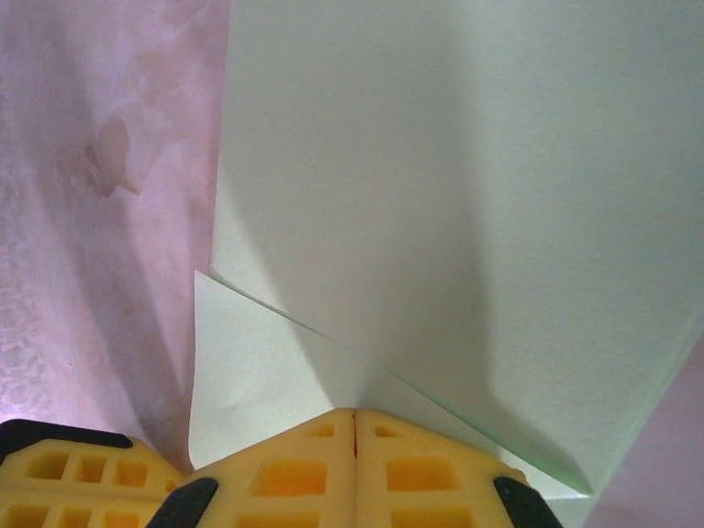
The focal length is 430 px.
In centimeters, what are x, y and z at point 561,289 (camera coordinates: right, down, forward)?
(3.0, 0.3, 6.3)

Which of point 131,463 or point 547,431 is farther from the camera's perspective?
point 131,463

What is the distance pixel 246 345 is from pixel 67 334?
159 mm

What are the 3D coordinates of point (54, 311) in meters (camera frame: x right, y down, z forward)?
(-0.160, 0.023, 0.230)

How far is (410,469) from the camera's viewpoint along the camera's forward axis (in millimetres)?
72

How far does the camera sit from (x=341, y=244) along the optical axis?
89 mm

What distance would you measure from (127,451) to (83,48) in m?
0.144

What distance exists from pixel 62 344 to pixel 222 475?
0.215m

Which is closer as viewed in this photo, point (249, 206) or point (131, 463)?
point (249, 206)

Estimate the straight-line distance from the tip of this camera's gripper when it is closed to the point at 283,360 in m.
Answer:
0.026

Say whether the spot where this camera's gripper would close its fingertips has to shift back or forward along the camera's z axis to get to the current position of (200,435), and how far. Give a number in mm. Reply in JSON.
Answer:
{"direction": "forward", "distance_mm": 49}

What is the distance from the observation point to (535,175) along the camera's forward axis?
63mm

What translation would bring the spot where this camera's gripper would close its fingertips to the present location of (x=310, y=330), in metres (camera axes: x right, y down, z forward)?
(-0.010, -0.021, 0.006)

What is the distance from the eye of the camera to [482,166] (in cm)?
6.7

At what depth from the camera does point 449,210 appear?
2.84 inches

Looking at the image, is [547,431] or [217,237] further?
[217,237]

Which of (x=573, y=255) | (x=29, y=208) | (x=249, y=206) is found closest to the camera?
(x=573, y=255)

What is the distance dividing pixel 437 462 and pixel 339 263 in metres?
0.042

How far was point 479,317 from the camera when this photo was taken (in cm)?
7.2

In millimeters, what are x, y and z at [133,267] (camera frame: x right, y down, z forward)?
(-79, 0, 156)

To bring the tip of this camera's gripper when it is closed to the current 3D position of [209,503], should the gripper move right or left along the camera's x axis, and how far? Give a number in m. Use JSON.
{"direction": "left", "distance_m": 0.020}

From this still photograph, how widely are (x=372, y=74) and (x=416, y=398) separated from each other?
0.061 meters

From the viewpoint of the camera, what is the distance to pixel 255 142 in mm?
101

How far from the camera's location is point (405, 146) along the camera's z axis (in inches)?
2.98

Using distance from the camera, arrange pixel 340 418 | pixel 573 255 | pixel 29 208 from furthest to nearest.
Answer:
pixel 29 208 > pixel 340 418 > pixel 573 255

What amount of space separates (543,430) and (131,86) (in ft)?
0.483

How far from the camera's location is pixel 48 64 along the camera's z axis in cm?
17.8
